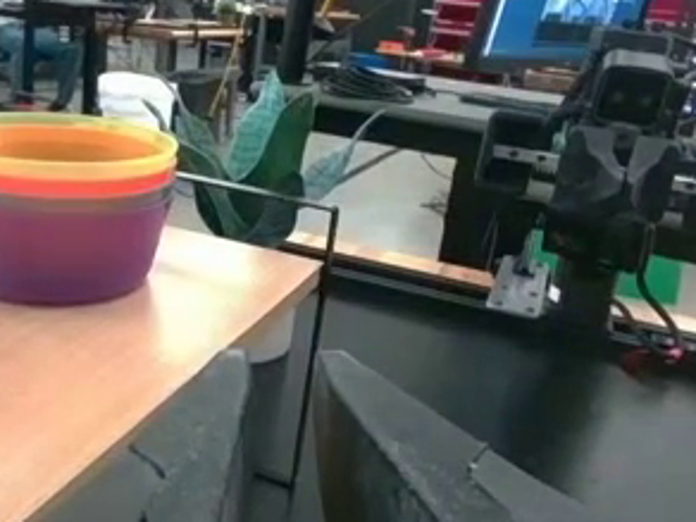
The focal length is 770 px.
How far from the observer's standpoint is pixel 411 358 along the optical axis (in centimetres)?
69.6

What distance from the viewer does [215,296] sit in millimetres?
368

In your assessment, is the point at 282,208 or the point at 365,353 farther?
the point at 365,353

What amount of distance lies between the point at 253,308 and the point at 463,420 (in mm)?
291

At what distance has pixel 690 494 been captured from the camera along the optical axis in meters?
0.56

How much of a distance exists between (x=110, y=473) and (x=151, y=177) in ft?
0.93

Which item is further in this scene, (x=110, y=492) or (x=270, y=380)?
(x=270, y=380)

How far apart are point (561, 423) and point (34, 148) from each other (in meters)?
0.45

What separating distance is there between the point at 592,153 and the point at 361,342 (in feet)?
0.85

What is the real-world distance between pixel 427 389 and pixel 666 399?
0.21m

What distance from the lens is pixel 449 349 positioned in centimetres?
72.7

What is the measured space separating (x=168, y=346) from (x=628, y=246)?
0.53m

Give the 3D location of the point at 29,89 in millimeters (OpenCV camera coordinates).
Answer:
(-2259, -1221, 5170)

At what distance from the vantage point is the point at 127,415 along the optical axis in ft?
0.84

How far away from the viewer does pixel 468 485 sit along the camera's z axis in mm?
70

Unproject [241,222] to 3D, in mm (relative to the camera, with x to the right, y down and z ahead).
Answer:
(-85, -30, 600)

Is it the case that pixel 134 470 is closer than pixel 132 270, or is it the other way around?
pixel 134 470

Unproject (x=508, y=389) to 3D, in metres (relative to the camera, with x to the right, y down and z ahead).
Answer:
(0.127, 0.105, 0.667)

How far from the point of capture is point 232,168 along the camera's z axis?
1.934 ft

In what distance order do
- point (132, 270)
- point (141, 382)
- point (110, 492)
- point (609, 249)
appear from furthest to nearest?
point (609, 249)
point (132, 270)
point (141, 382)
point (110, 492)

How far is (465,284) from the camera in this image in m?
0.90

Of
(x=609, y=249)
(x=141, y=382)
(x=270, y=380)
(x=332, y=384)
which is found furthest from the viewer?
(x=609, y=249)

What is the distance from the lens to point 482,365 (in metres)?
0.70
